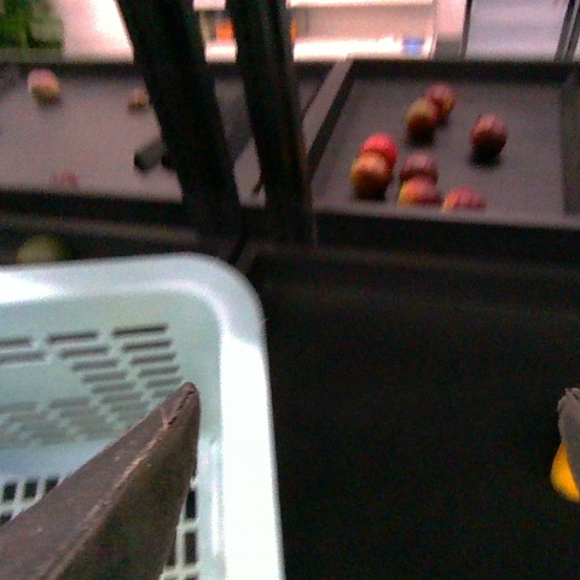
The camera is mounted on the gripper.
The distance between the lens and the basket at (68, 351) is 238 mm.
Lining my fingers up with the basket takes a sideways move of 144 mm left.
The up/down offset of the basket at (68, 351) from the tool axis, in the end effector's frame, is 73 mm down.
